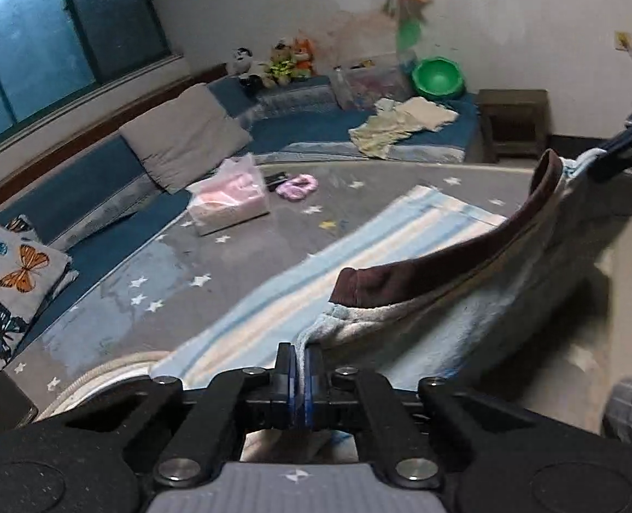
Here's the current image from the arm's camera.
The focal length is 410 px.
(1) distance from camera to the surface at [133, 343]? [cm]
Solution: 45.7 cm.
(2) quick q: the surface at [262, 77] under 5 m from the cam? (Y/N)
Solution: Y.
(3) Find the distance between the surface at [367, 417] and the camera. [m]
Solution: 0.082 m.
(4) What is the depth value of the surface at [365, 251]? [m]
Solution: 0.466 m.
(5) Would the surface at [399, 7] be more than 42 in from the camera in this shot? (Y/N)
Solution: Y.
